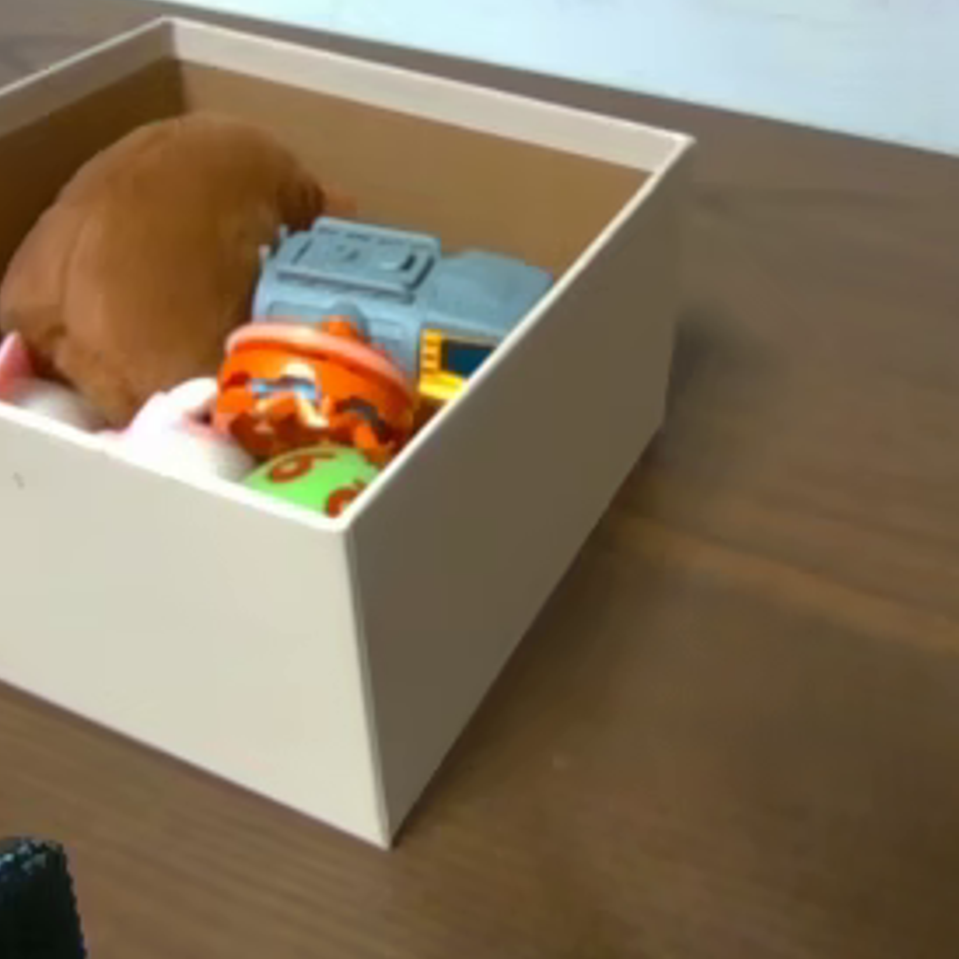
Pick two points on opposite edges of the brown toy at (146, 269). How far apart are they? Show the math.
True size: about 9.0 cm
Endpoints: (64, 375), (255, 129)
Apparent size = sqrt((255 - 64)^2 + (375 - 129)^2) = 311 px
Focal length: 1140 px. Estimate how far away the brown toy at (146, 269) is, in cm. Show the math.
Depth = focal length * true size / apparent size = 1140 * 9.0 / 311 = 33.0 cm
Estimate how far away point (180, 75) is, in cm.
37.0
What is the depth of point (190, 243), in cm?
30.9
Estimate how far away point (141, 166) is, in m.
0.311
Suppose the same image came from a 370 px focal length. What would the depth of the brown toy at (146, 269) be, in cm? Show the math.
Depth = focal length * true size / apparent size = 370 * 9.0 / 311 = 10.7 cm
